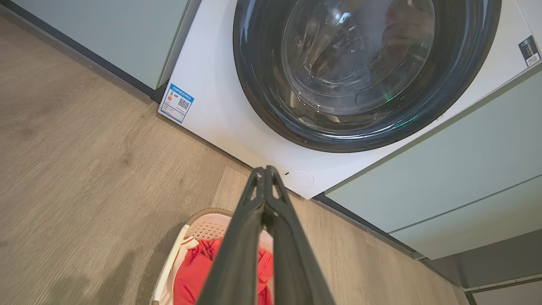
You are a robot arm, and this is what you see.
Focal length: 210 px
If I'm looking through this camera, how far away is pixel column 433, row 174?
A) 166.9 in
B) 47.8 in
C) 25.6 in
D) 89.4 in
C

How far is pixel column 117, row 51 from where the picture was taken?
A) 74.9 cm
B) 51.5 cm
B

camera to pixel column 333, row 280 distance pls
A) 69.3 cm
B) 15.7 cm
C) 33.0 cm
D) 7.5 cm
A

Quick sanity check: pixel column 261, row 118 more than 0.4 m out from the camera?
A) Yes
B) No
A

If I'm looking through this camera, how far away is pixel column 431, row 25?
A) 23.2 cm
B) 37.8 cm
B

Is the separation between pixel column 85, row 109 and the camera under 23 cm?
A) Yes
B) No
B

